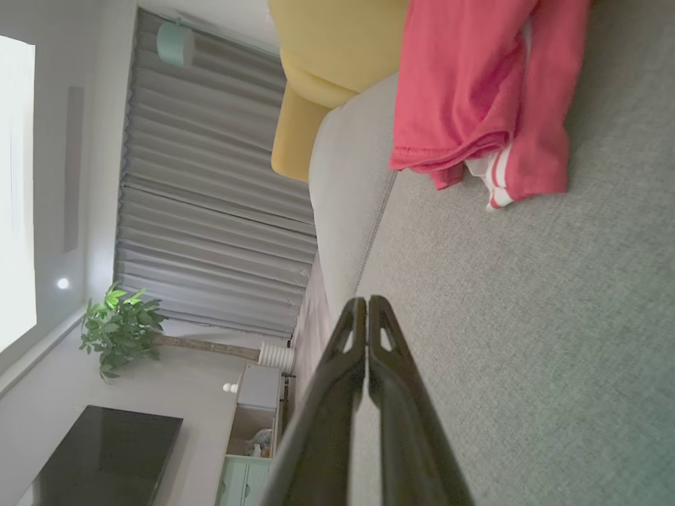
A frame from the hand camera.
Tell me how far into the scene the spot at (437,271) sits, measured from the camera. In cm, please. 23.8 centimetres
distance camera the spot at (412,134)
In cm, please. 22.9 centimetres
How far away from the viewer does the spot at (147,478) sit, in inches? 88.4 inches
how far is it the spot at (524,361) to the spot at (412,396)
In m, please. 0.111 metres
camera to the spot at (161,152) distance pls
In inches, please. 140.9 inches
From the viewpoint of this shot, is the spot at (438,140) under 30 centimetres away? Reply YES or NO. YES
